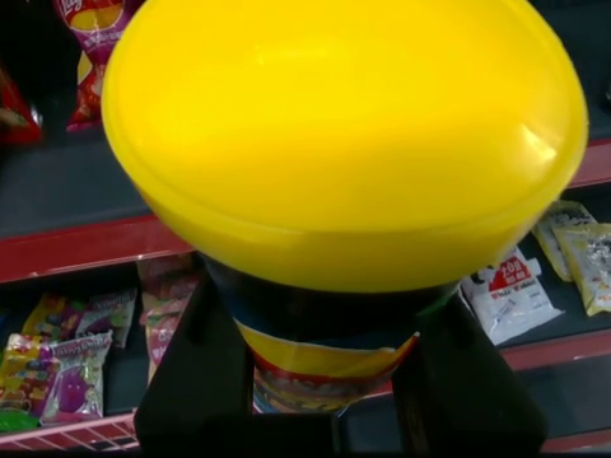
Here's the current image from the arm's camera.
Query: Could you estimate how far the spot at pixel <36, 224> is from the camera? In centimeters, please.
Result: approx. 35.9 cm
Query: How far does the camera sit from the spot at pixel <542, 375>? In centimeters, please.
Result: approx. 102.3 cm
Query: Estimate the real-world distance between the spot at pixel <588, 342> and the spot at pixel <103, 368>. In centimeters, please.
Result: approx. 81.7 cm
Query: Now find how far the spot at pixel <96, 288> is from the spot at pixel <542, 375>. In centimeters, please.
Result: approx. 104.8 cm
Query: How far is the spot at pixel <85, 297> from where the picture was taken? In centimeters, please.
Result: approx. 79.8 cm
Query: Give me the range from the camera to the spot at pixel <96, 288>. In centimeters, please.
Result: approx. 81.0 cm
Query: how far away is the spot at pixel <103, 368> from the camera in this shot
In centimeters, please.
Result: approx. 67.5 cm
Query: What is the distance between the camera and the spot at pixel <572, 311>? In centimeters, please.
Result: approx. 72.7 cm
